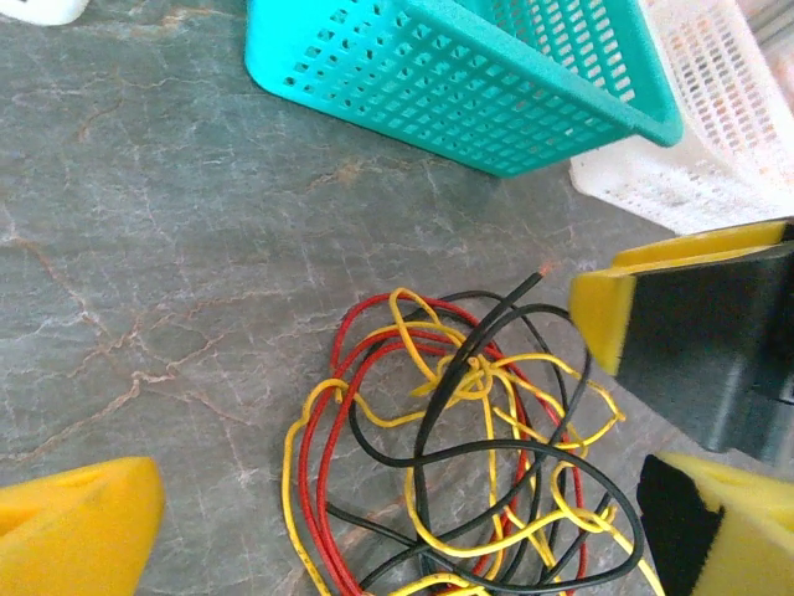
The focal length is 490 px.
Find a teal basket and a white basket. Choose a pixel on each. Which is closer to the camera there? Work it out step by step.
Teal basket: at (505, 87), depth: about 23.5 cm
White basket: at (728, 174), depth: about 32.1 cm
Depths: 23.5 < 32.1
Answer: teal basket
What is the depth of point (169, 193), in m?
0.209
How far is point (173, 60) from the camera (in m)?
0.233
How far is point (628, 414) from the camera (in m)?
0.334
